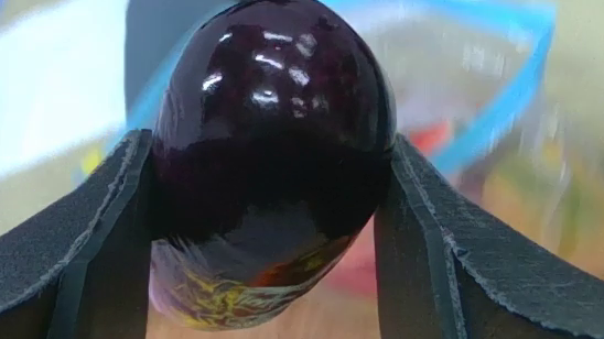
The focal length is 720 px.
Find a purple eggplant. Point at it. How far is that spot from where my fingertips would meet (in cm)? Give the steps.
Where the fingertips would meet: pixel (270, 157), depth ≈ 14.9 cm
Purple eggplant: pixel (272, 141), depth ≈ 11.5 cm
Ahead = object depth - fingertip depth = 11.5 - 14.9 = -3.4 cm
Right of the fingertips ≈ 0.0 cm
Down from the fingertips ≈ -0.7 cm
Total distance = sqrt(ahead^2 + right^2 + down^2) = sqrt((-3.4)^2 + 0.0^2 + (-0.7)^2) = 3.5 cm
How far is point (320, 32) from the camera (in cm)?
12.0
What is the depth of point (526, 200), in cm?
37.4
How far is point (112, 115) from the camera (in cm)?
53.7
